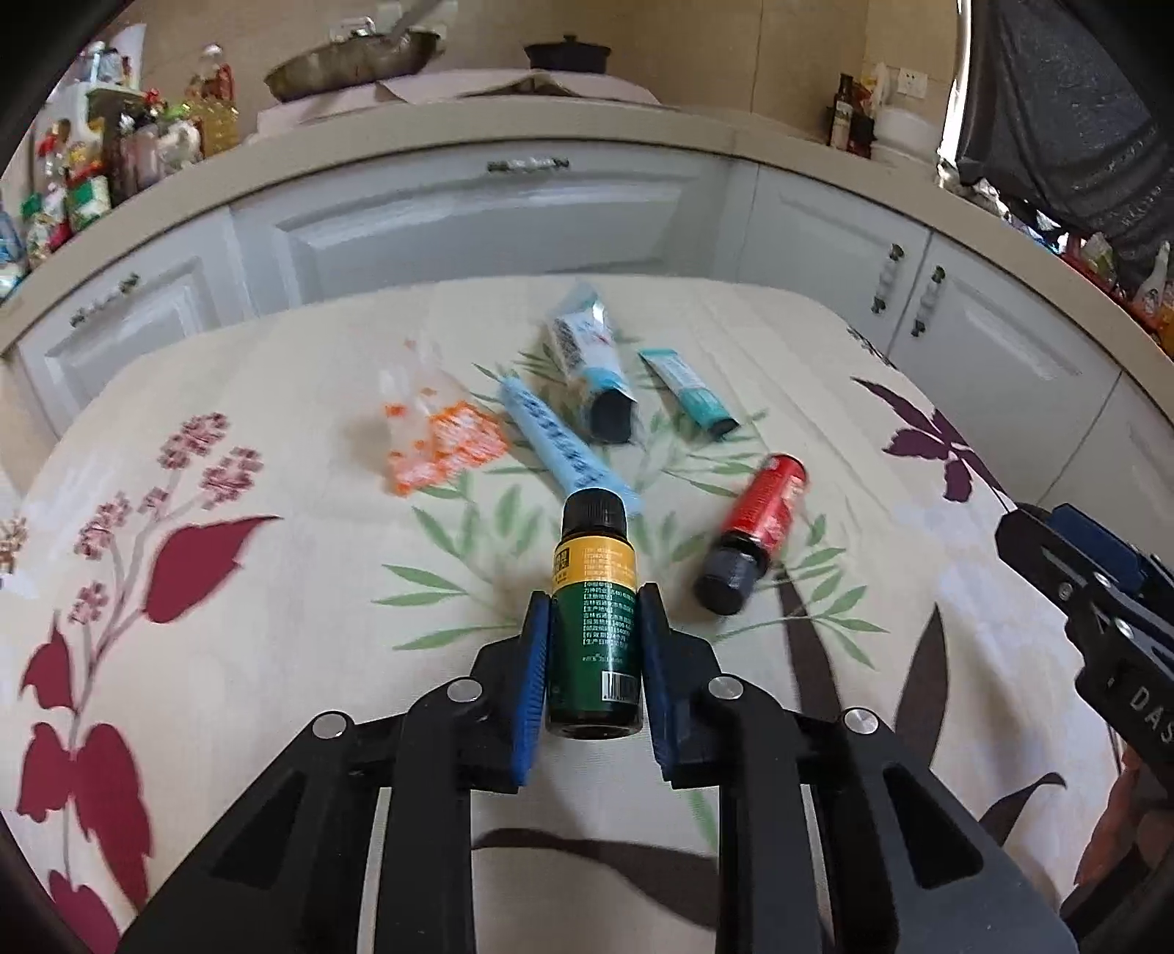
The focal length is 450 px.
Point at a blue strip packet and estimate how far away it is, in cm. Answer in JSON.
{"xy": [566, 448], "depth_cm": 18.3}
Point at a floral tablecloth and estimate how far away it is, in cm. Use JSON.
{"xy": [257, 661], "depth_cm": 11.6}
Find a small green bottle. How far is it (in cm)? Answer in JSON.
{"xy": [596, 624], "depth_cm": 10.4}
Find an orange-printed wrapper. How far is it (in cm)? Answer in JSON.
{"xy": [441, 434], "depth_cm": 18.0}
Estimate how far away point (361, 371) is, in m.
0.239
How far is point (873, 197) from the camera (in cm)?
45.6
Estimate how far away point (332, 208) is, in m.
0.398
